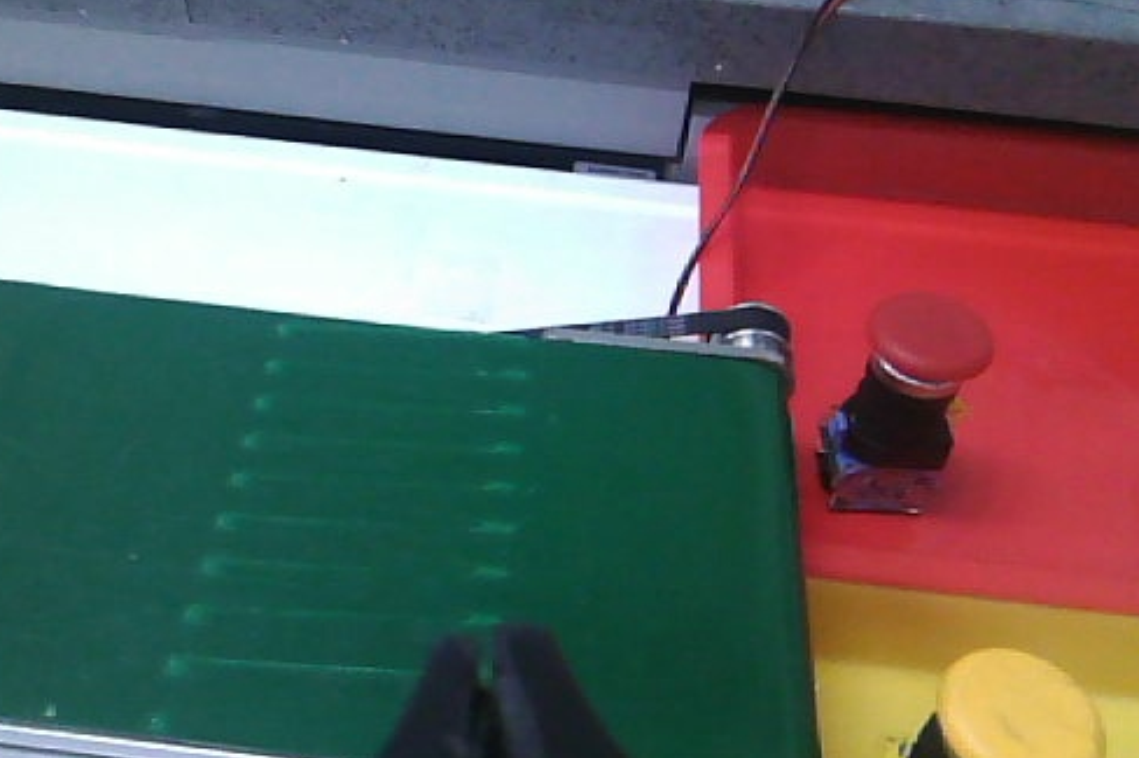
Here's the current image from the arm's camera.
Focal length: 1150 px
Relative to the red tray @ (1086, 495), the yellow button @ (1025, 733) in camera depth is closer.
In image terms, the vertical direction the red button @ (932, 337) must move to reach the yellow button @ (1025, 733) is down.
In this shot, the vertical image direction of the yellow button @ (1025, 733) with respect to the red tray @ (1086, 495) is down.
